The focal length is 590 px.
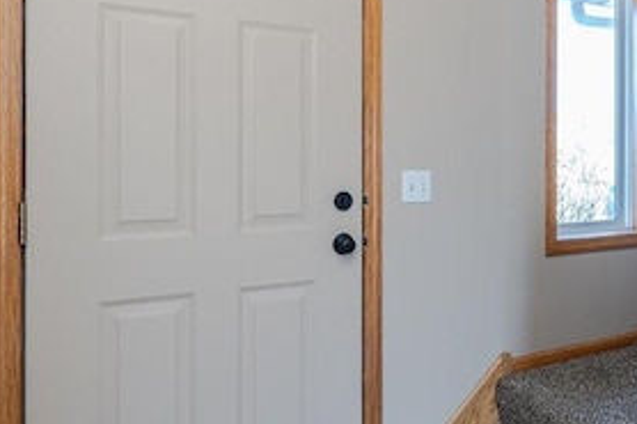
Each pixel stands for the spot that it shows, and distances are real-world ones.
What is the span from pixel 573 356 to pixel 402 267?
933 millimetres

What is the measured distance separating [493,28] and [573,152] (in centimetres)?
75

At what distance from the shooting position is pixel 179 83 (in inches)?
70.9

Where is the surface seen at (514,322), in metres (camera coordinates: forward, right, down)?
(2.25, 0.78, 0.44)

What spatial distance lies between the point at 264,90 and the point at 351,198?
43 cm

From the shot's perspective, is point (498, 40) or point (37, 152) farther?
point (498, 40)

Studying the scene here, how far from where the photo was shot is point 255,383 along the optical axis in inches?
76.4

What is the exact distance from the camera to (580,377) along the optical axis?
2136 mm

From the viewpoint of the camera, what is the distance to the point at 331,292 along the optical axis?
1.98 m

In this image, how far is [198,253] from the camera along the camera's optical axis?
1.86m

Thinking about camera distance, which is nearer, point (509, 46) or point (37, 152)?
point (37, 152)

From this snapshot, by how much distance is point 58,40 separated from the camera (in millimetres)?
1723

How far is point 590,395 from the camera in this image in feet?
6.42

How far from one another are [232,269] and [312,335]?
0.33 m

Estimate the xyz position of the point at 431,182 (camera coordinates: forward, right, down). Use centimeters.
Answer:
(205, 41, -11)

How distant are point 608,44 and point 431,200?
1.29 m

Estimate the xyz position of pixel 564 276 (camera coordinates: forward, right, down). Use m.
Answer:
(2.34, 1.04, 0.28)

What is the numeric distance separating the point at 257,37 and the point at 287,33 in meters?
0.09

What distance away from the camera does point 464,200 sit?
6.94 feet

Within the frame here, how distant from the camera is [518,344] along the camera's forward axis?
227 cm

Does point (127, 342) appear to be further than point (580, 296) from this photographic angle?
No
